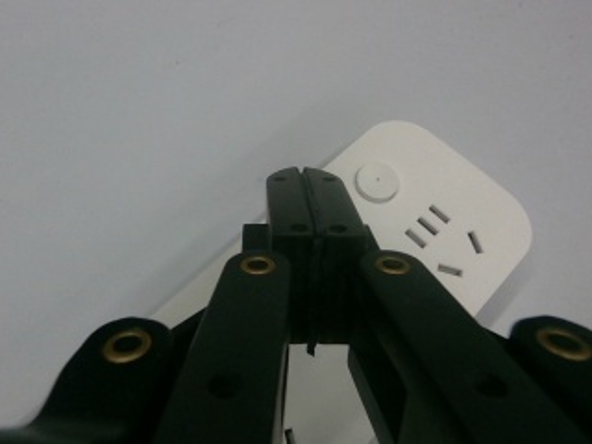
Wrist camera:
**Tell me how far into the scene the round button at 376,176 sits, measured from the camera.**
Approximately 0.139 m.

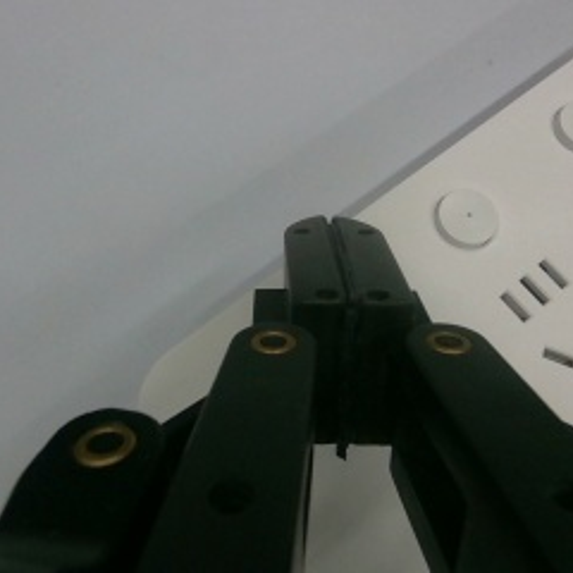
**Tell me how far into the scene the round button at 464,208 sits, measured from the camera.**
Approximately 0.121 m.

